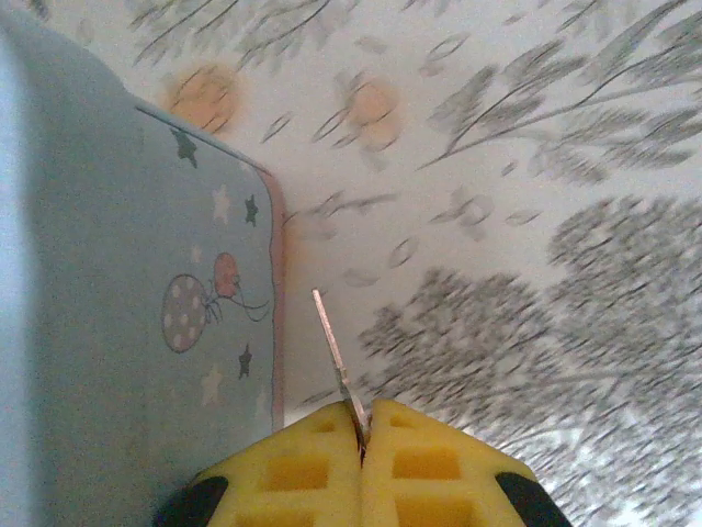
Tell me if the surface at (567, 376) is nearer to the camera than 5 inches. Yes
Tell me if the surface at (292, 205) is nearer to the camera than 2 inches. No
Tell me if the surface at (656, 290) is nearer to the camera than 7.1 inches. Yes
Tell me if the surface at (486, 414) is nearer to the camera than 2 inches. No
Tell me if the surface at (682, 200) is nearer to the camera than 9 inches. Yes
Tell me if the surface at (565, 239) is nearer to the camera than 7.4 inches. Yes
